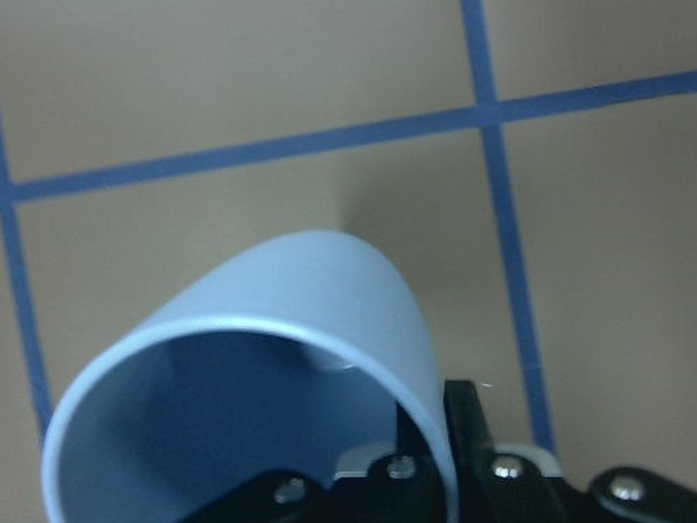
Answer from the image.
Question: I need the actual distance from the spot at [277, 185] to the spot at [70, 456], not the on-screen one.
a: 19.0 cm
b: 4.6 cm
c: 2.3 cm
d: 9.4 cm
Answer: a

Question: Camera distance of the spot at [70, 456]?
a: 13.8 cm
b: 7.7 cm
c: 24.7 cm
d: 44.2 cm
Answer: a

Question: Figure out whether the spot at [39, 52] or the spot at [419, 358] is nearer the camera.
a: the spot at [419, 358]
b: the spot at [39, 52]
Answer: a

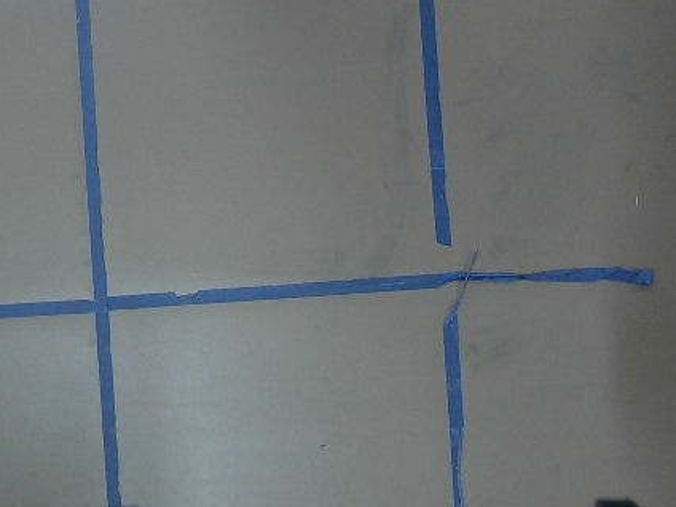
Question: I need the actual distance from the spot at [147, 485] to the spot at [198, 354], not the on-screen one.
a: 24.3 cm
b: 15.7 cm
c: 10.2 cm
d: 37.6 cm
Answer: c

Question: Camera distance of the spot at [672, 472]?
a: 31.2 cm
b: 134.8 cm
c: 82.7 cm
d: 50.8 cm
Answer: d

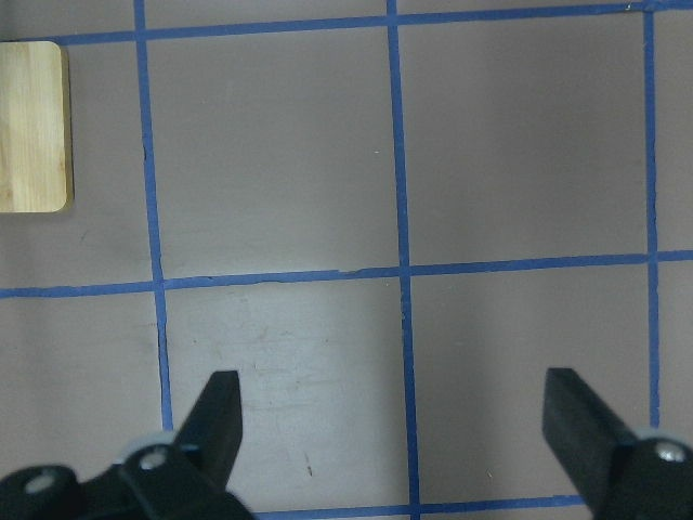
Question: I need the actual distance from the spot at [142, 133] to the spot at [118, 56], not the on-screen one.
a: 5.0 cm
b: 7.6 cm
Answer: b

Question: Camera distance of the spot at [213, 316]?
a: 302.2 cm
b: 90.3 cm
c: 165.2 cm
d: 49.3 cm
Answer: d

